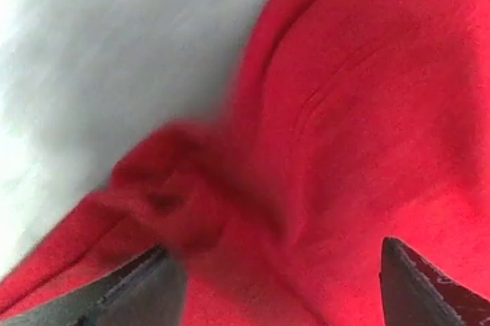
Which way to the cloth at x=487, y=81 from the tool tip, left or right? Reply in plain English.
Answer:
With respect to the fingers, the cloth at x=487, y=81 is located on the right.
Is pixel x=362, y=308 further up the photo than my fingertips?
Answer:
No.
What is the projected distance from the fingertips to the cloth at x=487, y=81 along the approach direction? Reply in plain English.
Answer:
The fingertips would come level with the cloth at x=487, y=81 after a forward move of 3.2 centimetres.
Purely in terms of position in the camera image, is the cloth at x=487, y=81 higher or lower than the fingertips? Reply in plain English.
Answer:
In the camera image, the cloth at x=487, y=81 appears higher than the fingertips.
